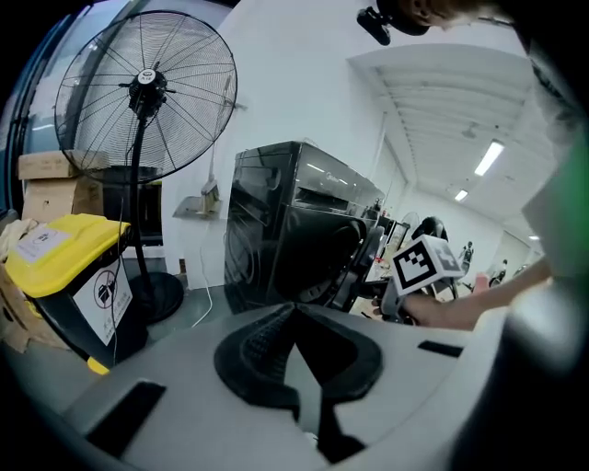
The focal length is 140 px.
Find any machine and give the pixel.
x=275, y=220
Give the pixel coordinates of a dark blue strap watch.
I'd need a view that shows the dark blue strap watch, and this one doesn't.
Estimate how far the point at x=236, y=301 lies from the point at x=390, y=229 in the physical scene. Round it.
289 centimeters
